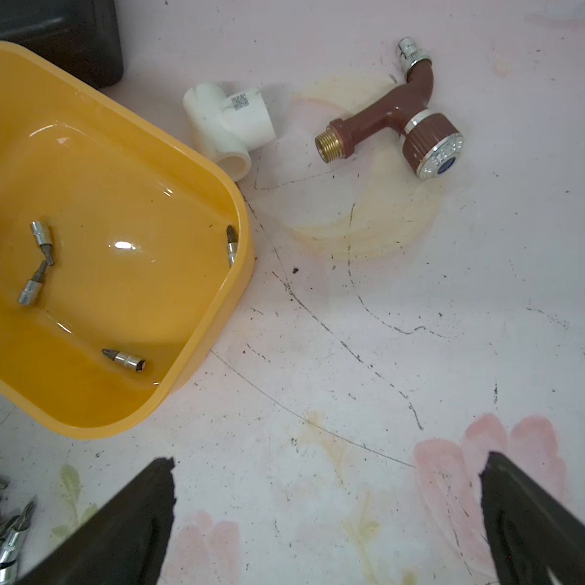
> If the black tool case at (70, 47) swapped spots with whatever lies at the centre of the frame, would the centre item head right or left?
left
> Suppose two copies of the brown tap slid sideways at the same speed in opposite directions. Which way, left or right, is the one that exits the photo first going?
right
> Swiping the brown tap toward the gripper: right or left, from the camera's view?
left
